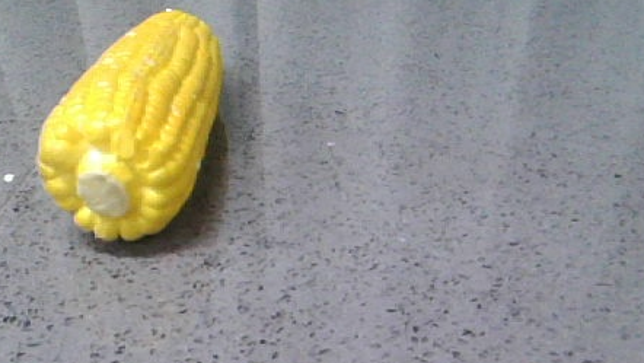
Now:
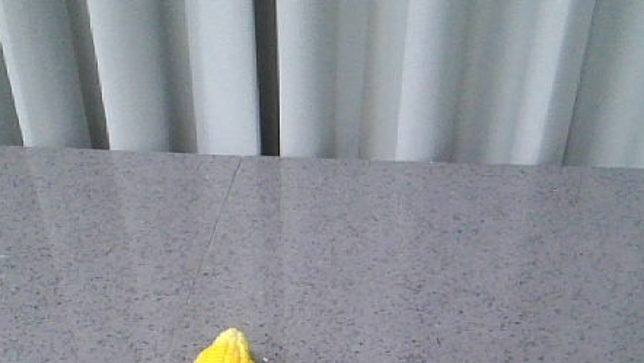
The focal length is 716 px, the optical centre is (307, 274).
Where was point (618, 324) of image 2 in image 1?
[643, 43]
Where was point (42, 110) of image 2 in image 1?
out of view
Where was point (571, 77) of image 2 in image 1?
out of view
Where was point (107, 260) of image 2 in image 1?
[51, 5]
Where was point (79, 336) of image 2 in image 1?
[13, 51]
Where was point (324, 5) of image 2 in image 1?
out of view
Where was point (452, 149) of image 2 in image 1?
out of view
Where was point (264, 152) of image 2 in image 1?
out of view
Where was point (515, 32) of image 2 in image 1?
out of view
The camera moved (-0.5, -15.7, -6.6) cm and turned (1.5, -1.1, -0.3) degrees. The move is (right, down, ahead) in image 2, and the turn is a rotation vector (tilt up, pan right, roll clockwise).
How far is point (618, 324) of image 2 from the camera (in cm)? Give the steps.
In image 1: (643, 43)
Lens distortion: small
Without the rotation = (643, 43) rotated by (-1.5, 1.1, 0.3) degrees = (658, 63)
Disparity in y = 63 - 324 = -261 px
Pixels from centre = 63 - 274 = -211 px
Depth = (focal length * move down - pixels from centre * move ahead) / disparity = (716 * (-15.7) - (-211) * (-6.6)) / (-261) = (-11241.2 - 1392.6) / (-261) = -12633.8 / (-261) = 48.4 cm
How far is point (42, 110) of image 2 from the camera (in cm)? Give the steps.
In image 1: out of view, so can't triangulate
Estimated depth ~ 71.4 cm
